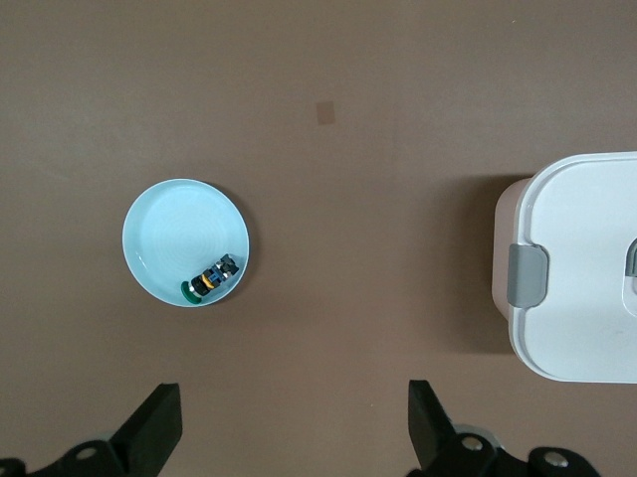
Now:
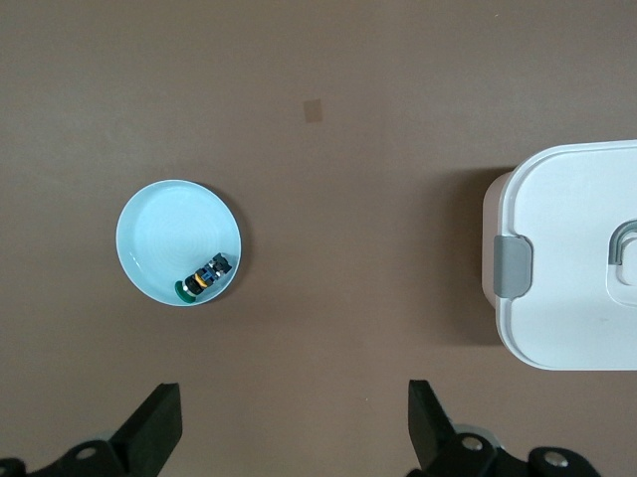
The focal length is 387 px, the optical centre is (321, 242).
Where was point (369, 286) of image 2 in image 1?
[378, 291]
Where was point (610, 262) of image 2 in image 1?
[627, 274]
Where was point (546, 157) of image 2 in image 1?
[566, 166]
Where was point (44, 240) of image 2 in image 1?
[49, 237]
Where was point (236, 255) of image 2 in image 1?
[244, 257]
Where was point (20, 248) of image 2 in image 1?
[24, 245]
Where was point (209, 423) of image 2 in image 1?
[211, 426]
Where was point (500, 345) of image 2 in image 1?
[510, 354]
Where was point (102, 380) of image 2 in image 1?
[104, 379]
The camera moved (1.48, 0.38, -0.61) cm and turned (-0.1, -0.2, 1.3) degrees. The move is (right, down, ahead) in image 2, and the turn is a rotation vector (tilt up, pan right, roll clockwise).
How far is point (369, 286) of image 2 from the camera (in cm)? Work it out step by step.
Same point in image 1: (378, 291)
Lens distortion: small
Without the rotation = (378, 291) rotated by (0.1, 0.2, -1.3) degrees = (380, 289)
Parallax in x = 380 - 369 = 11 px
Pixels from centre = 380 - 321 = 59 px
Depth = (focal length * move right - pixels from centre * move ahead) / parallax = (387 * 1.48 - 59 * (-0.61)) / 11 = (572.76 - (-35.99)) / 11 = 608.75 / 11 = 55.3 cm
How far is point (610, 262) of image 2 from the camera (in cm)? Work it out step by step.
Same point in image 1: (627, 274)
Lens distortion: small
Without the rotation = (627, 274) rotated by (0.1, 0.2, -1.3) degrees = (630, 266)
Parallax in x = 630 - 610 = 20 px
Pixels from centre = 630 - 321 = 309 px
Depth = (focal length * move right - pixels from centre * move ahead) / parallax = (387 * 1.48 - 309 * (-0.61)) / 20 = (572.76 - (-188.49)) / 20 = 761.25 / 20 = 38.1 cm
